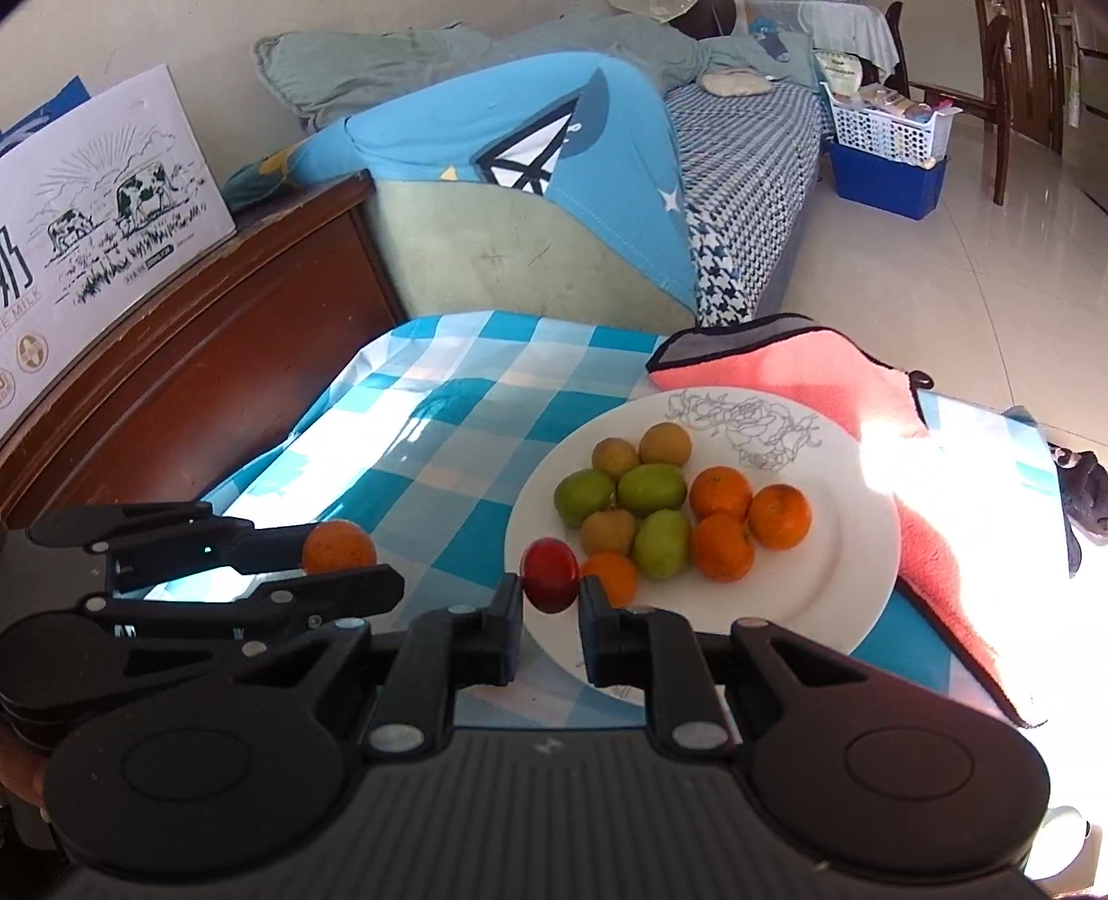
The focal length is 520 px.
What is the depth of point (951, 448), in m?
0.254
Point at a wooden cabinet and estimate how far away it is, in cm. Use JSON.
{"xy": [174, 361], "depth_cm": 32.8}
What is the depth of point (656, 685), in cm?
7.1
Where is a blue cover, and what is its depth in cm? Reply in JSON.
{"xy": [499, 181], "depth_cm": 37.7}
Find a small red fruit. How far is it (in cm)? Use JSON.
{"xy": [549, 575], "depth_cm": 13.8}
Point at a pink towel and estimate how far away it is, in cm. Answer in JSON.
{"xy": [818, 361], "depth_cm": 29.4}
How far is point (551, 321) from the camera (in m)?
0.452
